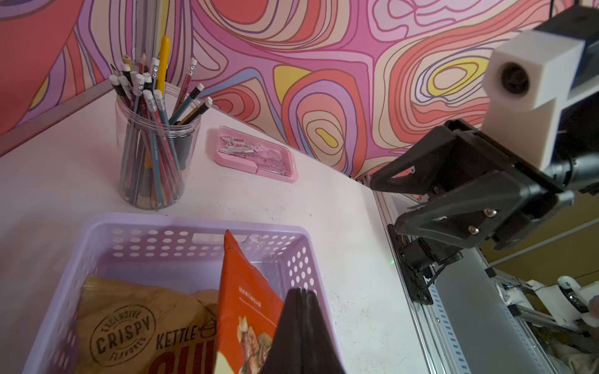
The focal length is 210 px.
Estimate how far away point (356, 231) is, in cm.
53.1
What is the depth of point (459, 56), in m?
0.518
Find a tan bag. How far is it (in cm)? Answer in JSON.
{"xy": [146, 329], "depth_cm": 19.2}
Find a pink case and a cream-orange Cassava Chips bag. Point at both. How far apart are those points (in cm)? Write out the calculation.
Pink case: at (231, 161), depth ≈ 42.8 cm
Cream-orange Cassava Chips bag: at (250, 305), depth ≈ 18.1 cm
Offset in the image plane ≈ 17.2 cm
Depth offset = 42.8 - 18.1 = 24.7 cm
Straight-line distance = sqrt(offset in the image plane^2 + depth offset^2) = sqrt(17.2^2 + 24.7^2) = 30.1 cm
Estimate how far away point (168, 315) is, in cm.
20.3
